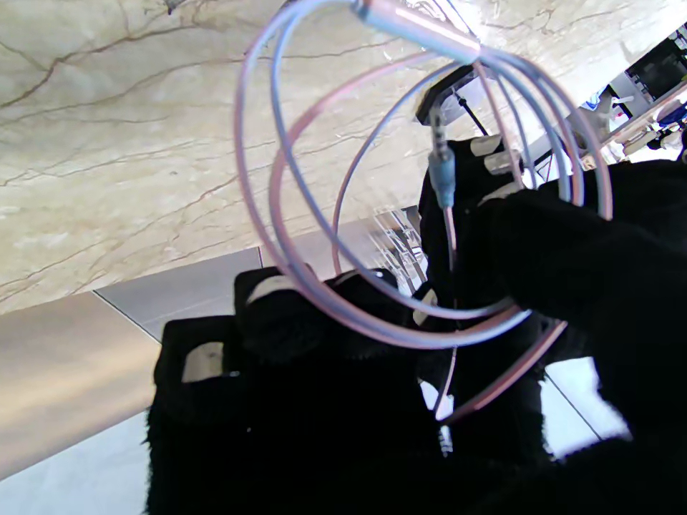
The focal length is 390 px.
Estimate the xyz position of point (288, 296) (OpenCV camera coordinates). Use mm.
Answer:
(-12, 9, 91)

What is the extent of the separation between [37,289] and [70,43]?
0.251 meters

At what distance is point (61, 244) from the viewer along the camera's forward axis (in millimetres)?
319

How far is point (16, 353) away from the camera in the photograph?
38.6cm

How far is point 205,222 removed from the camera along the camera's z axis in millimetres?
404

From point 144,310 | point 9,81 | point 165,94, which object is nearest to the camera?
point 9,81

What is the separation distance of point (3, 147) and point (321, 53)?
18.8 centimetres

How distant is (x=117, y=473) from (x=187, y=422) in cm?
38.7

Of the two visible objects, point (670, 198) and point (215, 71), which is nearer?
point (670, 198)

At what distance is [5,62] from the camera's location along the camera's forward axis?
0.600ft

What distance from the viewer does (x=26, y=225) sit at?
0.925 ft

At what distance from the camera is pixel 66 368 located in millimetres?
405

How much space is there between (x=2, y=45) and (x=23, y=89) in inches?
0.98

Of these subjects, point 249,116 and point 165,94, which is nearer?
point 165,94

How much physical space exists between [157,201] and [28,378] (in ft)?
0.703

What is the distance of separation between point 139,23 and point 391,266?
65.3cm

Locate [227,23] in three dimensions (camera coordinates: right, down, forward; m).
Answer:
(-0.062, -0.126, 0.217)

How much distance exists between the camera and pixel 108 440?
0.396 m

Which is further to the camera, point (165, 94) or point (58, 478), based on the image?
point (58, 478)

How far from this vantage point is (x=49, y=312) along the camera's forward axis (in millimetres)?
403

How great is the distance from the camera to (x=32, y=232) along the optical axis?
291 millimetres

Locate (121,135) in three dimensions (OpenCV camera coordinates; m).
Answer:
(-0.134, -0.074, 0.252)

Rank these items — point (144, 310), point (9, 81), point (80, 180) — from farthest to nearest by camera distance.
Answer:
point (144, 310) → point (80, 180) → point (9, 81)
